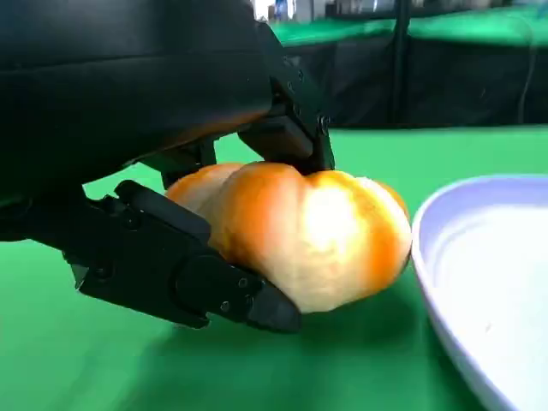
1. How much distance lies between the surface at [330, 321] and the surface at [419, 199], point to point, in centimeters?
14.6 cm
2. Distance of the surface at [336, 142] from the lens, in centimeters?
About 41.8 cm from the camera.
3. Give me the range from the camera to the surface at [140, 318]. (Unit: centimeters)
18.4 cm from the camera.
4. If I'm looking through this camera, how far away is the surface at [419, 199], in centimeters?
It's roughly 26.8 cm from the lens.
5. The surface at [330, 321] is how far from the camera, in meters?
0.169 m.
